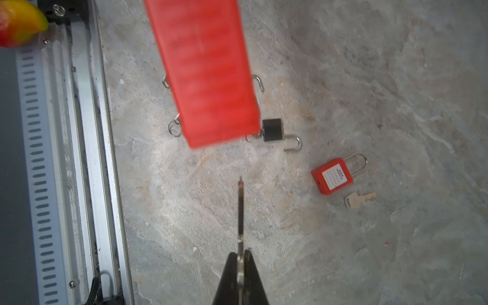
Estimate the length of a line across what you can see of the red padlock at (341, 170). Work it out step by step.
Physical size ≈ 4.0 cm
Endpoints: (335, 159), (348, 184)
Apparent size = √((348 - 335)² + (184 - 159)²) = 28 px
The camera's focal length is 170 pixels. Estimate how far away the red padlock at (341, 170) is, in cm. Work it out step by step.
Depth = focal length × physical size / apparent size = 170 × 4.0 / 28 = 24.3 cm
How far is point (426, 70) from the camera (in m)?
0.292
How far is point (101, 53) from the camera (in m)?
0.283
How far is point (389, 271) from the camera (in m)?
0.272
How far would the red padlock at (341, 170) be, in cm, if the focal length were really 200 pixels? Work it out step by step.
Depth = focal length × physical size / apparent size = 200 × 4.0 / 28 = 28.6 cm
